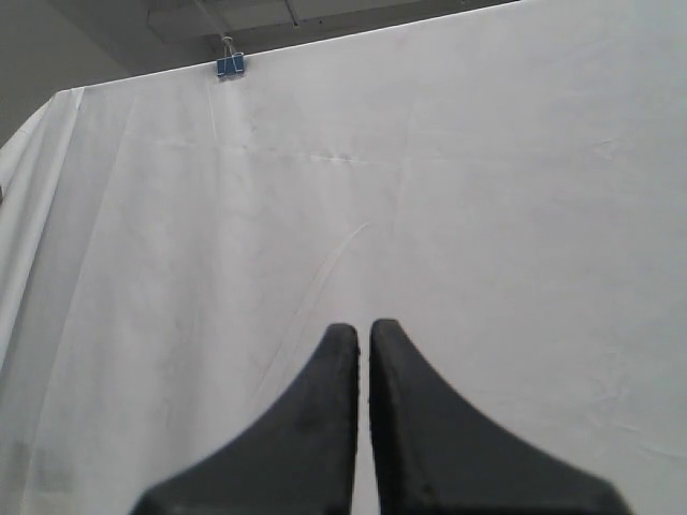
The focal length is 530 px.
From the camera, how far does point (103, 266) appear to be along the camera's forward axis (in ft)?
2.92

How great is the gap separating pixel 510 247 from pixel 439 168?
6.22 inches

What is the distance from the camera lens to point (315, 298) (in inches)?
30.48

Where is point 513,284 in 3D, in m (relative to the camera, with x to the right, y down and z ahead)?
(0.225, 0.065, 0.699)

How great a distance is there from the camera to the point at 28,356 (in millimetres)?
872

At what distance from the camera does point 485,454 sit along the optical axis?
0.06 metres

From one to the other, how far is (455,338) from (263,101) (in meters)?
0.52

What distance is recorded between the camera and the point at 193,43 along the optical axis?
3539mm

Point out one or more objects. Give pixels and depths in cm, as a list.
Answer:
- blue clip (228, 64): 96.9 cm
- white curtain (429, 193): 77.8 cm

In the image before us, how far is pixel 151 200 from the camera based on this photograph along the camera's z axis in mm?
910

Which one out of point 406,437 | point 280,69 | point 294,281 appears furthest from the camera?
point 280,69

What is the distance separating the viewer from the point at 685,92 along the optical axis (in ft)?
2.35

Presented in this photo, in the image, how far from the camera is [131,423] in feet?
2.62

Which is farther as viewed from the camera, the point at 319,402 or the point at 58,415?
the point at 58,415

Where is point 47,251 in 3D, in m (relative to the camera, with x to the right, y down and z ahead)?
(-0.511, 0.028, 0.925)

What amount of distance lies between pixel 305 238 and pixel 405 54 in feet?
1.14

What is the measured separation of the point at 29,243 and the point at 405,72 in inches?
27.69

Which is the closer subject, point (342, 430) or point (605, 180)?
point (342, 430)
